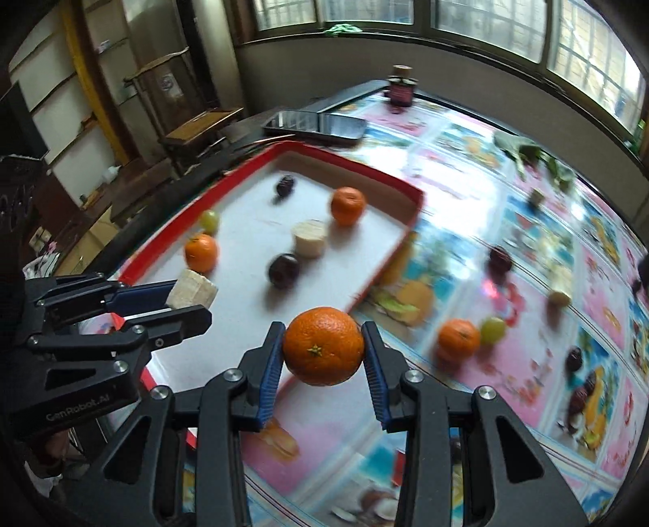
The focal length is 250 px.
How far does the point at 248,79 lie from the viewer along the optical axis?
55.06 inches

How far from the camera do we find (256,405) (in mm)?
69

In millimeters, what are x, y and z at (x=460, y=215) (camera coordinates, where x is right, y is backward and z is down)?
(153, -242, -58)

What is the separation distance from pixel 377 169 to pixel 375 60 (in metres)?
1.161

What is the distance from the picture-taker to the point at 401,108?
0.414 meters

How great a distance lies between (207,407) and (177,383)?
0.149 meters

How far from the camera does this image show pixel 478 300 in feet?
0.615

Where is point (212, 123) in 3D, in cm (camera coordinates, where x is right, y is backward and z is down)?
(-59.3, -110.2, -78.4)

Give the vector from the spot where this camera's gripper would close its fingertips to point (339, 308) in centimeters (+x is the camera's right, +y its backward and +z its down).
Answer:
(1.3, -6.7, -0.4)

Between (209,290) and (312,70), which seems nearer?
(209,290)

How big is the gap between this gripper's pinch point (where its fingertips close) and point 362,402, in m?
0.071

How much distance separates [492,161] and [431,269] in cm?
25.9

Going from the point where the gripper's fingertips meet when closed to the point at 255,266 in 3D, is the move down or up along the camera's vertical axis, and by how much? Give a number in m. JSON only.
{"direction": "up", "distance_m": 0.038}

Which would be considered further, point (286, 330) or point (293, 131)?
point (293, 131)

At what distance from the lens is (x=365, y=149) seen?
12.74 inches

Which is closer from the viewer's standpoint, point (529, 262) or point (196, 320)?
point (196, 320)

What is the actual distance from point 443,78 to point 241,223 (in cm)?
116.8

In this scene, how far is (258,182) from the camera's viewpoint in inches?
11.61

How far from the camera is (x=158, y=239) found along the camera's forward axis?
227 mm

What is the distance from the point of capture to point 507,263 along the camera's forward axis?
0.608 ft

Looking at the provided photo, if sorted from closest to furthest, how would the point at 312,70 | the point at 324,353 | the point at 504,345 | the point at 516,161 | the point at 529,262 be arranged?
the point at 324,353, the point at 504,345, the point at 529,262, the point at 516,161, the point at 312,70

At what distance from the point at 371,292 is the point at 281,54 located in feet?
5.439

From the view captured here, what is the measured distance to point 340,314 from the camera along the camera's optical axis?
0.106 metres

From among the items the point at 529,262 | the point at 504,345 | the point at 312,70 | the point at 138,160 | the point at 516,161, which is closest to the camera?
the point at 504,345

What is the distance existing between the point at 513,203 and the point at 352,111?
329 millimetres

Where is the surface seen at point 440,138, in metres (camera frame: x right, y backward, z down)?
(0.196, -0.340, -0.214)

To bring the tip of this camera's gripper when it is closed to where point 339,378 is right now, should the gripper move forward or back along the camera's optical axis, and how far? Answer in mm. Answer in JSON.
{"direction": "back", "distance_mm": 32}
